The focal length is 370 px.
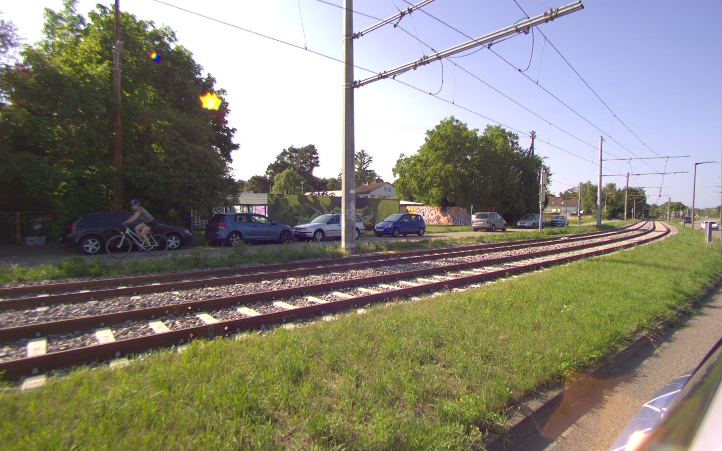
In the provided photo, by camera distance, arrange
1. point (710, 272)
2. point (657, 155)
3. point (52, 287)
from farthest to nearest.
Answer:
point (657, 155) → point (710, 272) → point (52, 287)

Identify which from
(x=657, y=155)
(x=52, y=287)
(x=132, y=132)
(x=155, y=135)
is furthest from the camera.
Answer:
(x=657, y=155)

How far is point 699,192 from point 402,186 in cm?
3827

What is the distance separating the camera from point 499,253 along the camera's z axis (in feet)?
47.6

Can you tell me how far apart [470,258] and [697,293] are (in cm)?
630

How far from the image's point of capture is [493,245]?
18.6m

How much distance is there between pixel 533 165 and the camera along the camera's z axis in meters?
47.1

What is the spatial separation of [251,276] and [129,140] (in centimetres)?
1508

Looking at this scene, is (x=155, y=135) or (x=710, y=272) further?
(x=155, y=135)

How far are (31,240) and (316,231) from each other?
11441mm

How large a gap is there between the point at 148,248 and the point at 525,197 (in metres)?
43.5

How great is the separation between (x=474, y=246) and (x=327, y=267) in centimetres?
891

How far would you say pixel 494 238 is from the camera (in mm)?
20534

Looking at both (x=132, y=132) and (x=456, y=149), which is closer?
(x=132, y=132)

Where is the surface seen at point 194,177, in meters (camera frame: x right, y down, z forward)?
(-7.27, -1.88, 16.79)

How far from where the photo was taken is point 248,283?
8.20 metres

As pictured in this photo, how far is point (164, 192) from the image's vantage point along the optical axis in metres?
15.8

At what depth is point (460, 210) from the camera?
4962cm

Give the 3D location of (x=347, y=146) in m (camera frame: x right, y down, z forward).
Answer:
(-0.31, -2.61, 13.48)

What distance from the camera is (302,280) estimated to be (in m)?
8.30

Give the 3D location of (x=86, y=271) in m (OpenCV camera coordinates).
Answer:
(-6.19, 1.10, 8.56)

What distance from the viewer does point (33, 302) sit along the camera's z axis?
598 centimetres

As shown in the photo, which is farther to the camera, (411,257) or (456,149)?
(456,149)
